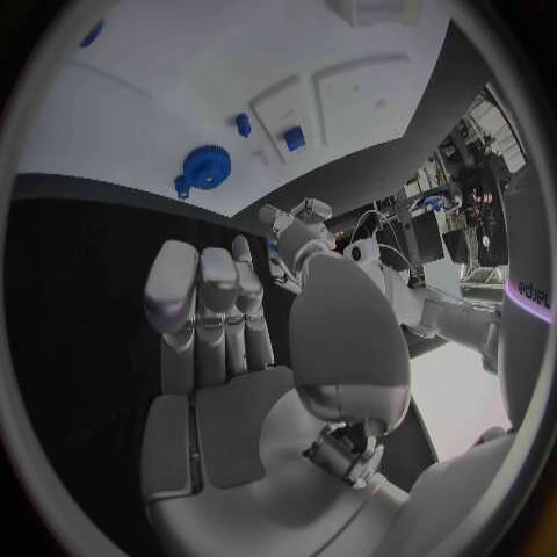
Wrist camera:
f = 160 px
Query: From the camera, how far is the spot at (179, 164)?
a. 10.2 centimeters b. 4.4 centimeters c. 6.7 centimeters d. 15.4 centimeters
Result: d. 15.4 centimeters
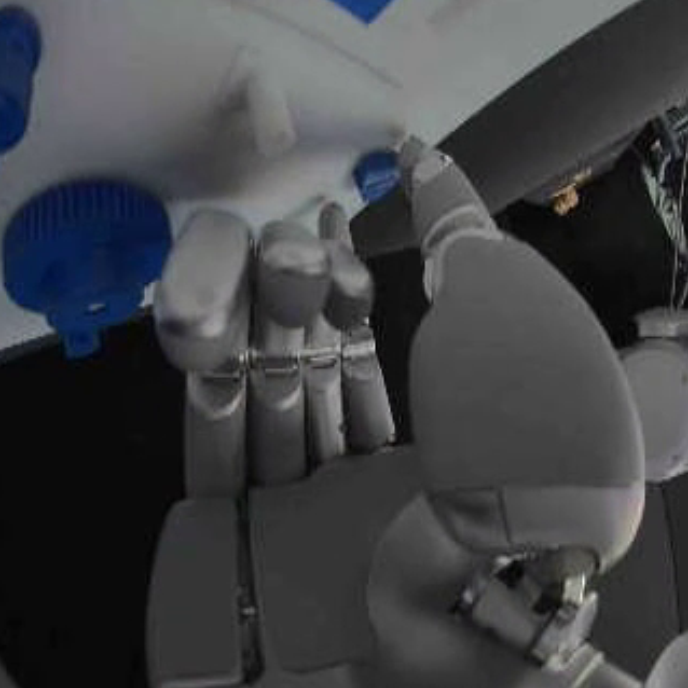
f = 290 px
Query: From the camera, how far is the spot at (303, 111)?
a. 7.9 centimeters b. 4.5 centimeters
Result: a. 7.9 centimeters
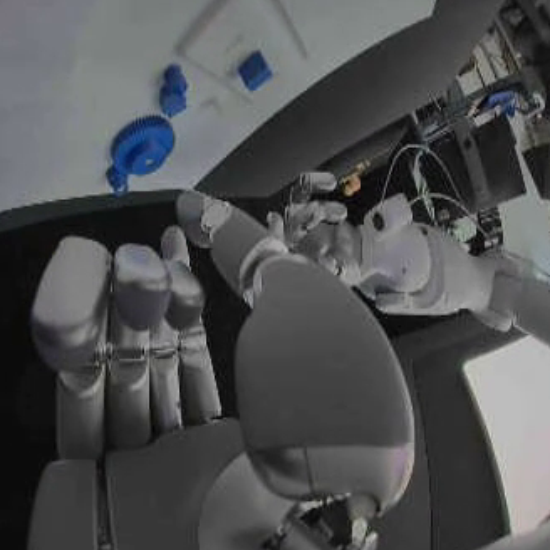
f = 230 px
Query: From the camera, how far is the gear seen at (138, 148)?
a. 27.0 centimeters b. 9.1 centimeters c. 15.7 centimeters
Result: c. 15.7 centimeters
